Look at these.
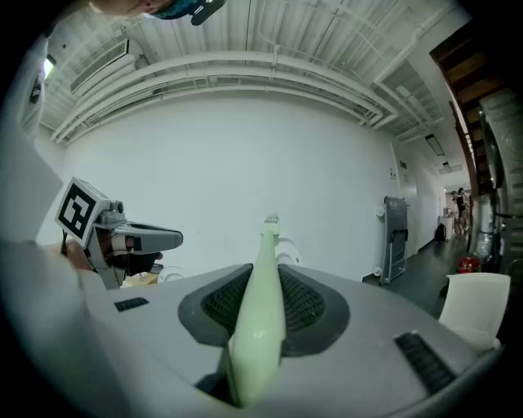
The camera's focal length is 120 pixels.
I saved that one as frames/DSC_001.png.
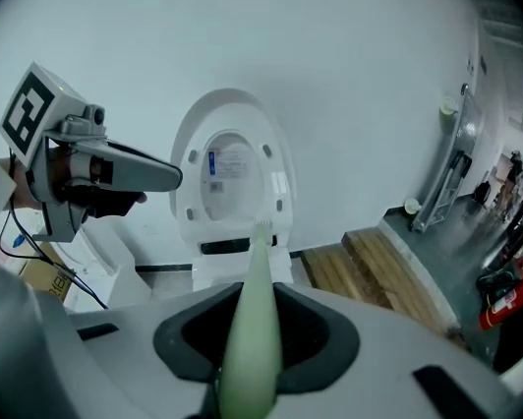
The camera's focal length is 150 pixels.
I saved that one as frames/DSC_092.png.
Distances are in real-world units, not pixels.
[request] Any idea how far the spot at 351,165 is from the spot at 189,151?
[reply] 0.76 meters
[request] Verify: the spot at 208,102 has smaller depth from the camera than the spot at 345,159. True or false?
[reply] true
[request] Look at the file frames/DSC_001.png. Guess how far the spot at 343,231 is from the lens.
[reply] 1.21 meters
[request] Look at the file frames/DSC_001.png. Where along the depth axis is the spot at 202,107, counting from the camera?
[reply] 1.10 meters
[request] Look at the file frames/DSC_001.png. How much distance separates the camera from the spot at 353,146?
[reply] 1.33 meters
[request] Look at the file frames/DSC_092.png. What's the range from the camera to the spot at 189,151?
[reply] 0.41 meters
